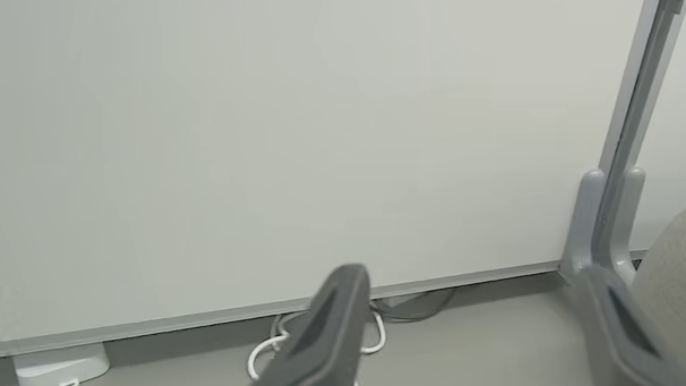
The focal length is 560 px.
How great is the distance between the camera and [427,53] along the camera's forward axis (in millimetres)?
642

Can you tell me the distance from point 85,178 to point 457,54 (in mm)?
412

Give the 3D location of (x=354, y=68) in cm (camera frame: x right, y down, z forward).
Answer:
(1.6, -13.6, 63.4)

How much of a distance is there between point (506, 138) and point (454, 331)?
0.302 meters

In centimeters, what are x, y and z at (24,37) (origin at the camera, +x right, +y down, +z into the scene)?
(-27.0, -13.3, 56.9)

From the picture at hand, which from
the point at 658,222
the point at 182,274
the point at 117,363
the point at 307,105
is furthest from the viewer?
the point at 658,222

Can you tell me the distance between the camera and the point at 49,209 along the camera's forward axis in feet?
2.110

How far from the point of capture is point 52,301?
0.690 m

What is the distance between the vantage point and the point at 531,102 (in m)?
0.696

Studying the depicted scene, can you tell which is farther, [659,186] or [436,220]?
[659,186]

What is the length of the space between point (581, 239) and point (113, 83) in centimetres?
64.3

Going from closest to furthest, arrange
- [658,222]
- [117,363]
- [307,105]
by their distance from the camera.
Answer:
1. [307,105]
2. [117,363]
3. [658,222]

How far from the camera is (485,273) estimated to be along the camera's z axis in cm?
81.5

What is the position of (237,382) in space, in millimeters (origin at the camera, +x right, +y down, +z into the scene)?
(-130, 240, 734)

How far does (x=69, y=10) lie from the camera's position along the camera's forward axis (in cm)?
56.5

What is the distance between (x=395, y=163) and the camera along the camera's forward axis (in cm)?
69.7

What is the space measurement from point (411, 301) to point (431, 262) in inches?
4.52

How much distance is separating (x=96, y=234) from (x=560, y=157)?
22.60 inches

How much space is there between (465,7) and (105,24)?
35.2 centimetres

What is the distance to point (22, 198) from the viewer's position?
633 millimetres

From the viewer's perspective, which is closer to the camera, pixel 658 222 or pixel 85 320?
pixel 85 320

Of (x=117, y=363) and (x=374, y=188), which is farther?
(x=117, y=363)

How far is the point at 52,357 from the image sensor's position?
2.405 ft
